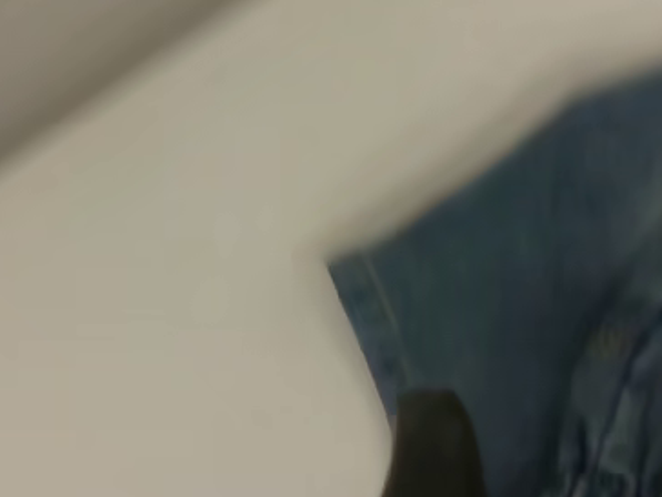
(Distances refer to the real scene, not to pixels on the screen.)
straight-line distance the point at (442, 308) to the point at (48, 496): 0.20 metres.
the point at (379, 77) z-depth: 0.51 metres.
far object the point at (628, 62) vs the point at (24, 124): The point at (24, 124).
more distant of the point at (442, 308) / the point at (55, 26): The point at (55, 26).
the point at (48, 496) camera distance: 0.52 metres.
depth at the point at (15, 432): 0.53 metres.
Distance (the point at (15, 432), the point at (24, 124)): 0.16 metres.
